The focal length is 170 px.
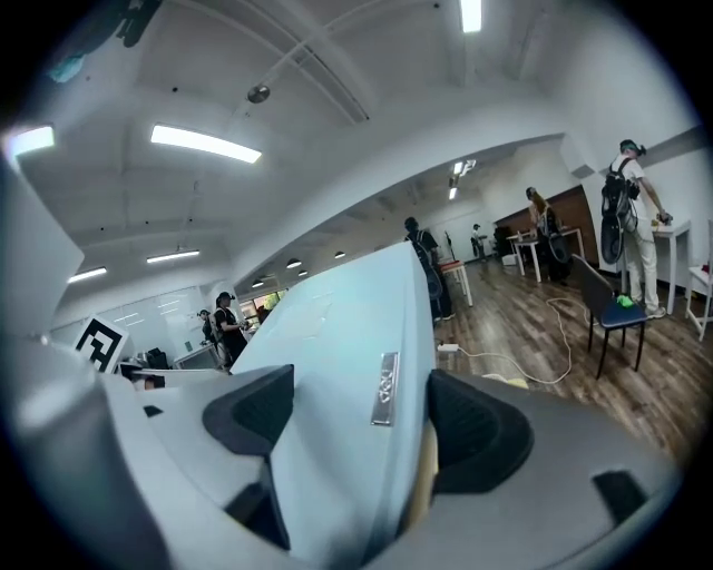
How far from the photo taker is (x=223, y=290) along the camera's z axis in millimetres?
4538

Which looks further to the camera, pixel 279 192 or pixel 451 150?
pixel 279 192

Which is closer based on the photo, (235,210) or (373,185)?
(373,185)

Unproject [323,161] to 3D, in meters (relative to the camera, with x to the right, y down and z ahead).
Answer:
(-0.624, -2.211, 2.549)

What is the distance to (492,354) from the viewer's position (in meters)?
1.344

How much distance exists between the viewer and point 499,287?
286.9cm

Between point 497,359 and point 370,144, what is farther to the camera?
point 370,144

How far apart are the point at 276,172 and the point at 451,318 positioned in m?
4.315

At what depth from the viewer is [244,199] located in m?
3.262

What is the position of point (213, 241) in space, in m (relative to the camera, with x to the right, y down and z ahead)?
(-4.383, -1.372, 4.042)

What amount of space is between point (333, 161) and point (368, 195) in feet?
3.085

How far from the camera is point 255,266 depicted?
3964 mm

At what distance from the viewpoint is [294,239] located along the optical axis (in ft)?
10.543

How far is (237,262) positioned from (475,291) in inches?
247.41

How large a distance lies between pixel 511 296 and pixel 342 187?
3413 millimetres

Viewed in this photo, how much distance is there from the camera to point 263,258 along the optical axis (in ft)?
12.301

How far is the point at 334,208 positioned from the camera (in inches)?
105.36

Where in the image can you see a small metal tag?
[387, 391]
